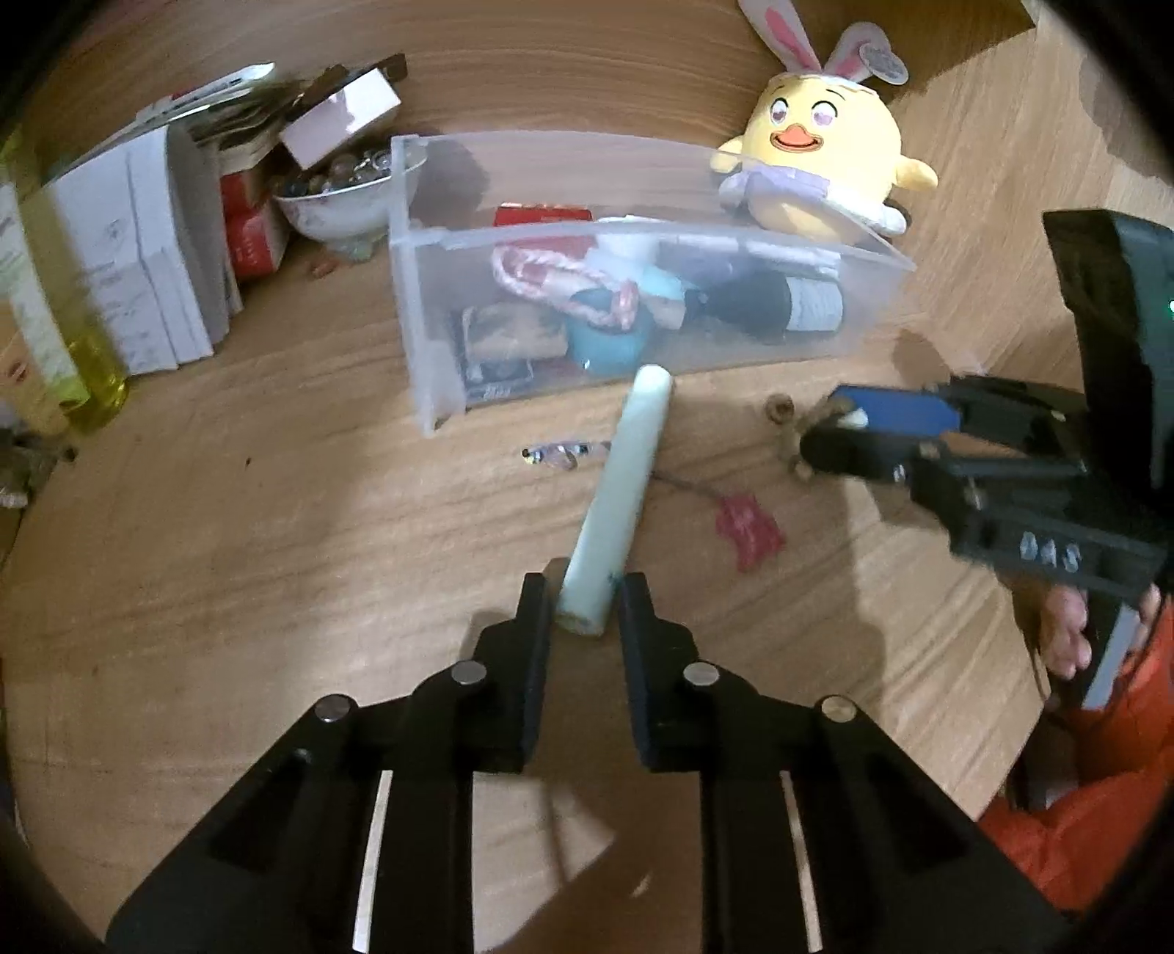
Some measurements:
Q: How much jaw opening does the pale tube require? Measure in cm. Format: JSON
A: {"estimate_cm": 1.5}
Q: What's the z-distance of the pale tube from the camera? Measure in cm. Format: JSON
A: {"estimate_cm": 13.7}
